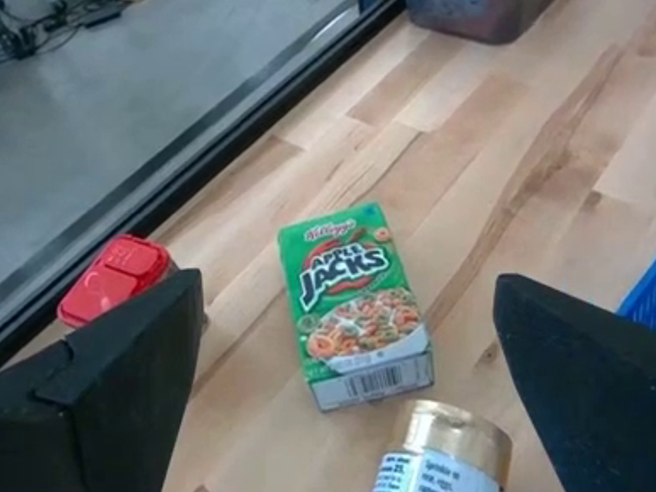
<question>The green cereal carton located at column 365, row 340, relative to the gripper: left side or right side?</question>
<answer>right</answer>
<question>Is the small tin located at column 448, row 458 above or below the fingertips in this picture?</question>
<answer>below</answer>
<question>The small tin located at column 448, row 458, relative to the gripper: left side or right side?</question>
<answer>right</answer>
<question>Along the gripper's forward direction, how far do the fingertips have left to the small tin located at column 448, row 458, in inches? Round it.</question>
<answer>4</answer>
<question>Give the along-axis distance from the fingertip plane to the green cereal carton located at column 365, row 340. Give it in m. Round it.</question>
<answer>0.18</answer>
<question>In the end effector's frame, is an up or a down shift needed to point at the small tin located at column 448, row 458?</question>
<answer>down</answer>
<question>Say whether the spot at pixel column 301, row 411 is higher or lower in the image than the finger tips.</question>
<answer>lower</answer>
